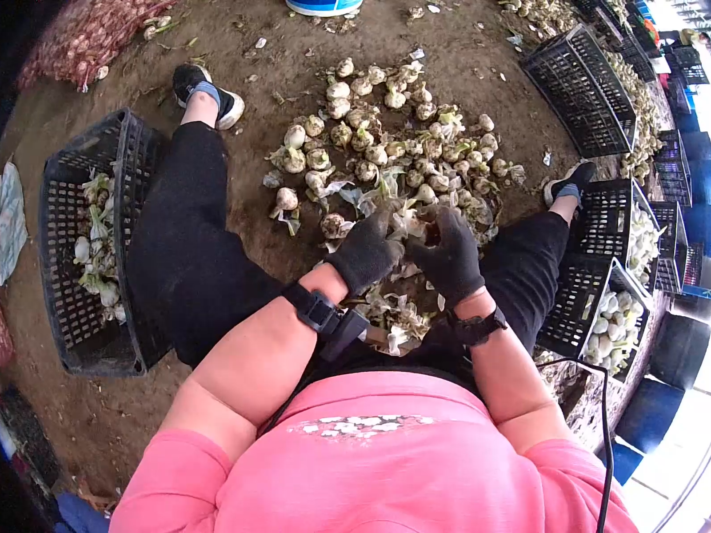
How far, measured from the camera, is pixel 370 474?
138 millimetres

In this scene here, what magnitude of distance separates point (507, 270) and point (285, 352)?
1.450 feet

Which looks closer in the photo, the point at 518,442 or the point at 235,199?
the point at 518,442

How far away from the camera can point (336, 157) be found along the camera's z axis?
1.822 ft

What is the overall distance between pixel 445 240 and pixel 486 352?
153mm

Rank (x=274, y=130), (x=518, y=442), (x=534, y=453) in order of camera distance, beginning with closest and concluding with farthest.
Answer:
(x=534, y=453)
(x=518, y=442)
(x=274, y=130)

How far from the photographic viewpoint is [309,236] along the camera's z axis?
0.565 meters

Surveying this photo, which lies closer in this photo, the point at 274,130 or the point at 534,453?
the point at 534,453

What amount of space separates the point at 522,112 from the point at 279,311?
82.7 centimetres

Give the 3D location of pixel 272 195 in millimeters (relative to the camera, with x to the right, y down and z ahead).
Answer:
(-175, -147, 539)

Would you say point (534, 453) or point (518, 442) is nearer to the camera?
point (534, 453)

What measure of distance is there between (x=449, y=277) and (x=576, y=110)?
810 millimetres

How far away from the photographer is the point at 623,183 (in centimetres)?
50.6

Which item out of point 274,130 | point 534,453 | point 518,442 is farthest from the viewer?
point 274,130

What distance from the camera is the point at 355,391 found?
0.268m

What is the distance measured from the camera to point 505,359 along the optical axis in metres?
0.286

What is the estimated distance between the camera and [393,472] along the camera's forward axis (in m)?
0.138

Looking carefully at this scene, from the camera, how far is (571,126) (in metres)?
0.613

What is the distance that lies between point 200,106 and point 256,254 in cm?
32.6

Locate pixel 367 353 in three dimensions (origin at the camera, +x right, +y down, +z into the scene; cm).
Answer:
(1.6, 12.4, 37.8)

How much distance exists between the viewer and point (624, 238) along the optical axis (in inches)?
18.72

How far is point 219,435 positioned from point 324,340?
16.4 cm

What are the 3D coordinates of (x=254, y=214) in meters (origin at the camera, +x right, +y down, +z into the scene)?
(-0.211, -0.108, 0.535)
